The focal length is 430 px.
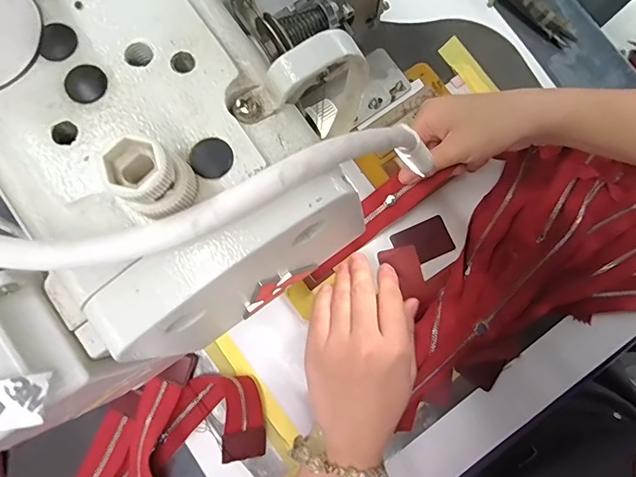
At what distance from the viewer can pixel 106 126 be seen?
5.28 inches

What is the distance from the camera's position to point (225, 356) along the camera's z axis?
14.92 inches

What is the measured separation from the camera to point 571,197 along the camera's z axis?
363 mm

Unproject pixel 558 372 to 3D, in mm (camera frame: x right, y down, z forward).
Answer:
(221, 122, 381)

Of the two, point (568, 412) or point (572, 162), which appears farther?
point (568, 412)

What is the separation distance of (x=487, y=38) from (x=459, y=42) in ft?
0.10

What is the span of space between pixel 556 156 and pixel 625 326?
0.554 ft

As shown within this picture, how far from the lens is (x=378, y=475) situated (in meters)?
0.29

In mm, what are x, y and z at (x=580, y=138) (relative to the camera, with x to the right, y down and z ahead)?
(193, -73, 302)

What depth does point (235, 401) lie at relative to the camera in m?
0.35

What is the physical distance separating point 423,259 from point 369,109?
147 millimetres

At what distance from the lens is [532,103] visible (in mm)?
290

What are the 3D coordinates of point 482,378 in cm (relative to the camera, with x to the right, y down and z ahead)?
(14.4, 12.2, 36.6)

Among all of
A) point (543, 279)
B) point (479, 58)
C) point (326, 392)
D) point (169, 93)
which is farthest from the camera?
point (479, 58)

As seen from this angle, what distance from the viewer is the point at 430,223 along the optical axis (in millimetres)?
392

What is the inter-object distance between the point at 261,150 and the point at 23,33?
7.8 centimetres

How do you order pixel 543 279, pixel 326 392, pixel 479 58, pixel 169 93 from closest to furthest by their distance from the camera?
pixel 169 93, pixel 326 392, pixel 543 279, pixel 479 58

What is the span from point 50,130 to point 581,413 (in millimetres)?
512

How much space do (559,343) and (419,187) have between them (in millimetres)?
194

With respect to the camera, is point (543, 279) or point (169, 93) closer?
point (169, 93)

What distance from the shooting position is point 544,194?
14.44 inches

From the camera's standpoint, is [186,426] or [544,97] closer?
[544,97]

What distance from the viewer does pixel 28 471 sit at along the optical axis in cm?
36.4
